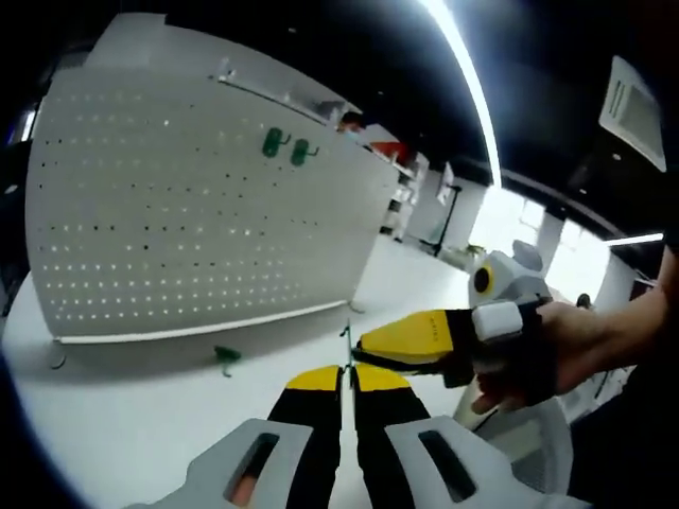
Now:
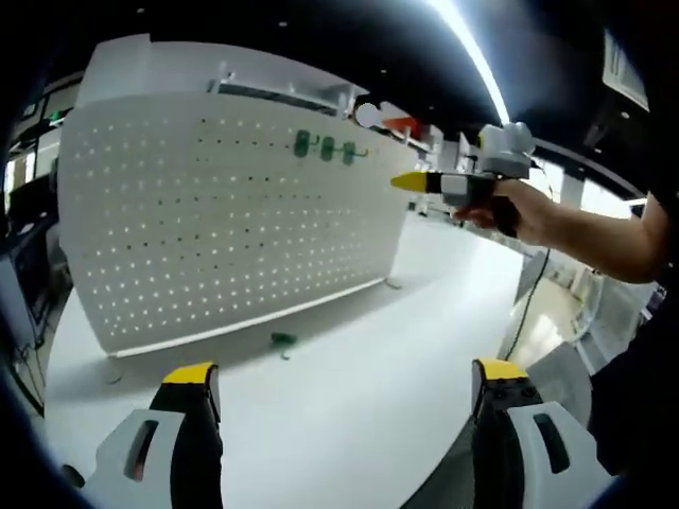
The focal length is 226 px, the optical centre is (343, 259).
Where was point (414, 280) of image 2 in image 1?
[379, 306]
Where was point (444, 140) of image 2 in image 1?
[428, 169]
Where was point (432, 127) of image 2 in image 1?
[419, 155]
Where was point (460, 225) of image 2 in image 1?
[435, 254]
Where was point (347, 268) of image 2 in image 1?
[307, 286]
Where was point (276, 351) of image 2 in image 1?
[218, 366]
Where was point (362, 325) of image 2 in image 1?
[316, 348]
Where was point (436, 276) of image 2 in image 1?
[403, 303]
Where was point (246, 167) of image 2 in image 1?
[209, 159]
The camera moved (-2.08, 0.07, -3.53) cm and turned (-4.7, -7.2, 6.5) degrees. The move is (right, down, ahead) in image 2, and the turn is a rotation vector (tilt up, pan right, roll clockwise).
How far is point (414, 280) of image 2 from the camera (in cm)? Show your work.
In image 1: (379, 306)
Lens distortion: small
Corrected for the turn = (379, 306) rotated by (4.7, 7.2, -6.5) degrees = (412, 282)
Disparity in x = 412 - 414 = -2 px, too small to triangulate
Estimated depth: about 67.8 cm
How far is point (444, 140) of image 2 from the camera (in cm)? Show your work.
In image 1: (428, 169)
Lens distortion: too large to triangulate
Estimated depth: about 462.2 cm
